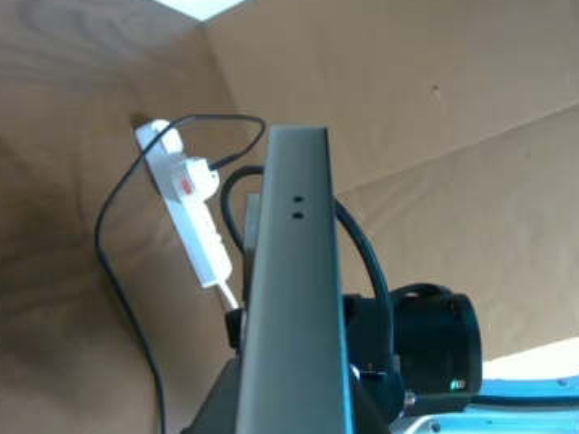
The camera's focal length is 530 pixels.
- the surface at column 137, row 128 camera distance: 0.62 meters
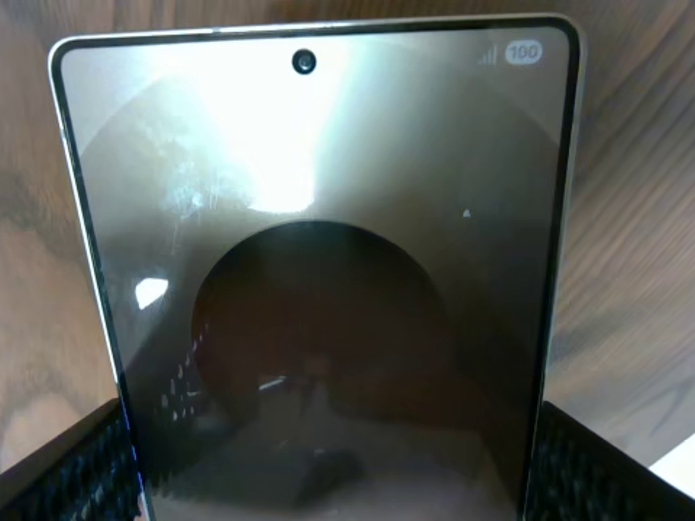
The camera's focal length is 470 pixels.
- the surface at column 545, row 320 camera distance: 0.08 meters
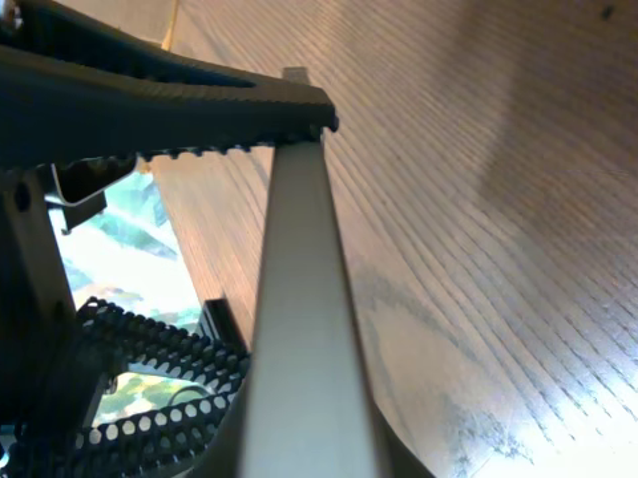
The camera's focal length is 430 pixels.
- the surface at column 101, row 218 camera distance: 0.75 meters
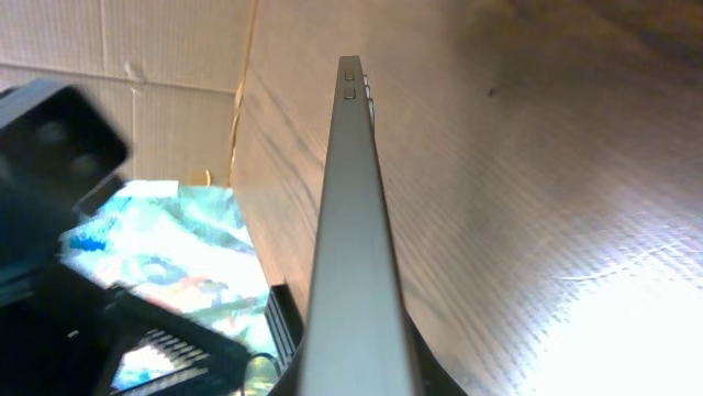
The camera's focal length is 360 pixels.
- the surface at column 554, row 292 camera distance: 0.18 meters
